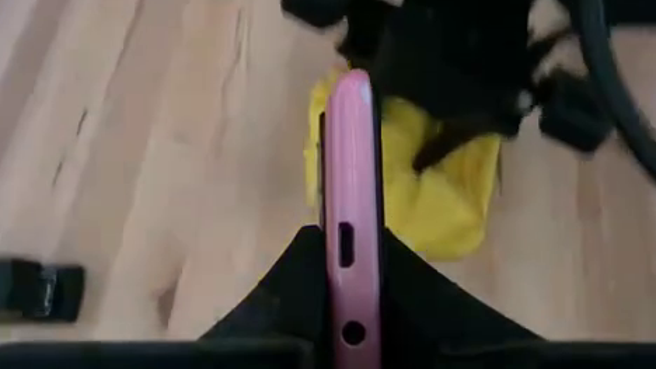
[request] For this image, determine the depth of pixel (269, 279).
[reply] Close to 7.7 cm.
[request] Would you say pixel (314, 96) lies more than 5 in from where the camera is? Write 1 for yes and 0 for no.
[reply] 1
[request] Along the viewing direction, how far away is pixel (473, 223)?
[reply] 27.4 cm from the camera.
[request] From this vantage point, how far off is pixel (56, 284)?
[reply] Somewhere near 26.9 cm.
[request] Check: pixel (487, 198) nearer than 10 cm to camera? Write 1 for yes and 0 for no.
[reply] 0
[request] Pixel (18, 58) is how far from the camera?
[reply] About 34.1 cm.
